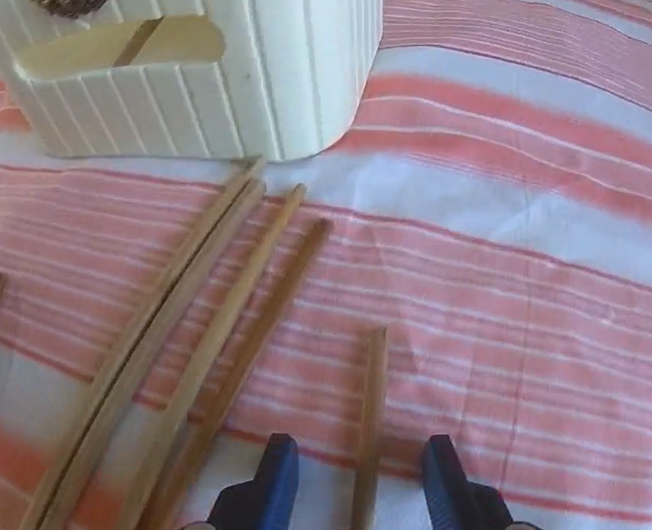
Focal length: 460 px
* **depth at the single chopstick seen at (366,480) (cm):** 11.4
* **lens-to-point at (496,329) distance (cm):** 13.3
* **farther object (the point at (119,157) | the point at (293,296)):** point at (119,157)
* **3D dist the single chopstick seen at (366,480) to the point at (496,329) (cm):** 6.0
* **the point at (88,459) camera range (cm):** 12.0
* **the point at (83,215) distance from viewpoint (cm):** 17.2
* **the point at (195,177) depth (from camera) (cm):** 17.5
